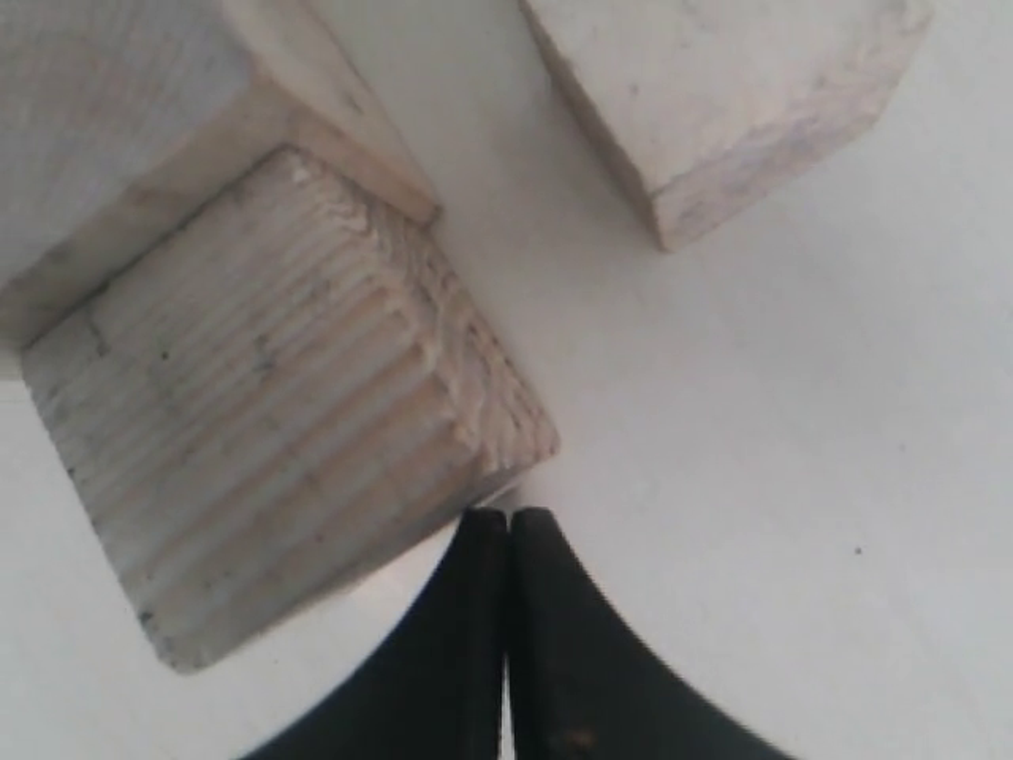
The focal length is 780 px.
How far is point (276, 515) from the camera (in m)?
0.095
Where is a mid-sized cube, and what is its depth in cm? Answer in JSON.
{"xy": [287, 395], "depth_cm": 9.5}
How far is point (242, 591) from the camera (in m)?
0.095
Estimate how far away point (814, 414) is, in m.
0.123
